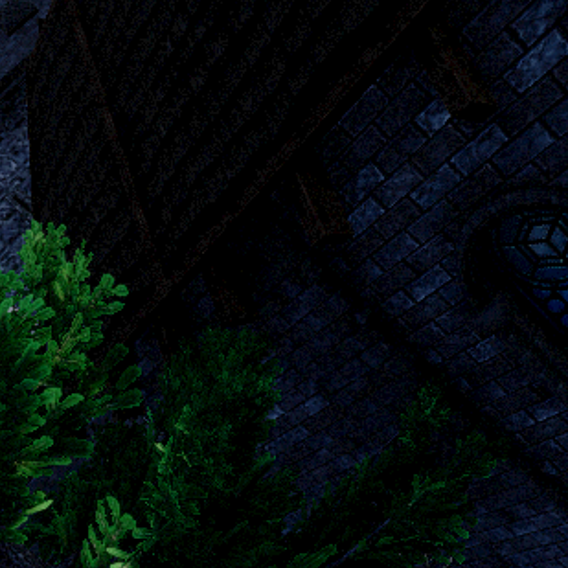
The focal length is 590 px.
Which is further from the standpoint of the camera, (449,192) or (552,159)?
(449,192)

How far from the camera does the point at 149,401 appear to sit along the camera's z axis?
7591 millimetres

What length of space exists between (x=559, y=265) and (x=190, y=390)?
291 cm

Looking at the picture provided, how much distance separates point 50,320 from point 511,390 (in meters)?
3.55

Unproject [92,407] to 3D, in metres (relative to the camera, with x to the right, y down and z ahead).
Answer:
(-1.09, 0.71, 3.78)

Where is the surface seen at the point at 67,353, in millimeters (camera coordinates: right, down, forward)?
(-1142, 361, 3463)

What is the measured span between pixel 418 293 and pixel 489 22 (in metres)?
2.18

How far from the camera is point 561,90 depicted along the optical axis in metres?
3.33

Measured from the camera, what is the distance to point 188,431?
2856 mm

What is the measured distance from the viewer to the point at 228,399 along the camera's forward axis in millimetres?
3169

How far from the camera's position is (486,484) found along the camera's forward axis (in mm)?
5331

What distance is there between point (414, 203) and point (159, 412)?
2.39 metres

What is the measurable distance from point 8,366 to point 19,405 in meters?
0.20

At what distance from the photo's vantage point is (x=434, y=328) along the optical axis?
15.9 ft

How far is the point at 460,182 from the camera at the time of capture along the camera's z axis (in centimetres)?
401

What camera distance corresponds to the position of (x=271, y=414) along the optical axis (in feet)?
21.7

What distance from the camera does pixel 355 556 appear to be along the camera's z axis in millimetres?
3504

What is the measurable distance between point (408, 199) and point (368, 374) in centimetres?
172

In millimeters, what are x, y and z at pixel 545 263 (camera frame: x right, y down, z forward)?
(2101, -169, 4435)
